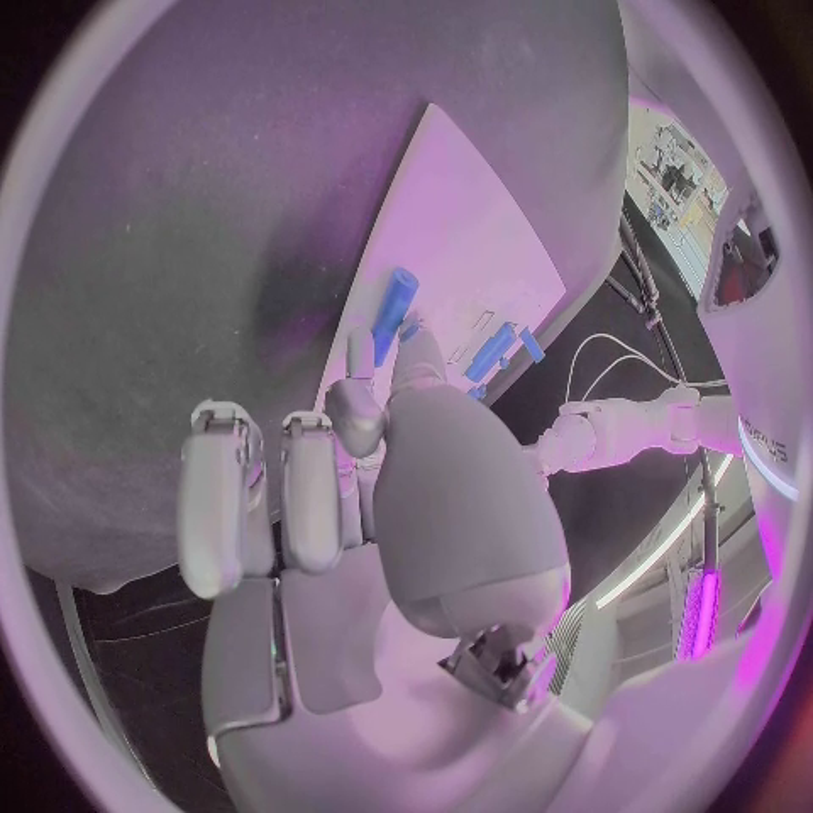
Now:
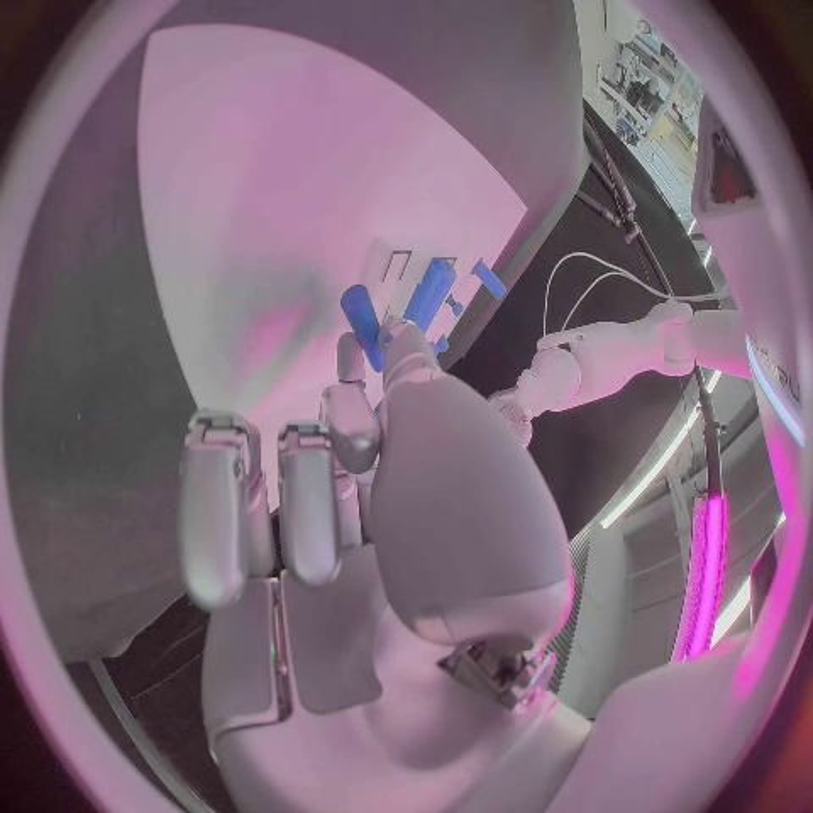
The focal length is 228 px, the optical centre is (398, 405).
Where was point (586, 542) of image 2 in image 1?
[578, 619]
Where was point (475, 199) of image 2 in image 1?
[535, 279]
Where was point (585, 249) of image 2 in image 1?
[609, 331]
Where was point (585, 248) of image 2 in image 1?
[610, 330]
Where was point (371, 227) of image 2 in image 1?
[476, 287]
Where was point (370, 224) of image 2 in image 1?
[476, 284]
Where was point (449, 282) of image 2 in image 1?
[509, 343]
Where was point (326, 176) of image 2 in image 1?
[468, 248]
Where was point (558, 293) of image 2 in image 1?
[581, 368]
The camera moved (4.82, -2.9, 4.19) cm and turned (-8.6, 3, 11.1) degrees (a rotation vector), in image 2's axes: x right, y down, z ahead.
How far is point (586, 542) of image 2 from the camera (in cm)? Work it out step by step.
Match in image 1: (578, 619)
Lens distortion: too large to triangulate
Estimated depth ≈ 136.1 cm
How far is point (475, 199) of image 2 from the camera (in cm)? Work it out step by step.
Match in image 1: (535, 279)
Lens distortion: too large to triangulate
Estimated depth ≈ 15.1 cm
